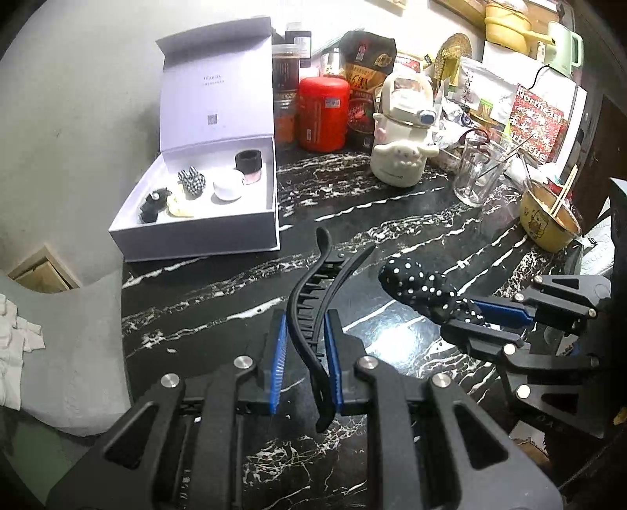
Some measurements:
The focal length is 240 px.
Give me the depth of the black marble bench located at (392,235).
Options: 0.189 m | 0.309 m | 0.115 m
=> 0.309 m
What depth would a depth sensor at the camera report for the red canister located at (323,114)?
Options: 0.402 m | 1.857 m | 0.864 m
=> 0.402 m
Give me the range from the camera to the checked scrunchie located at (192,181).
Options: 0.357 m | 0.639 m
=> 0.357 m
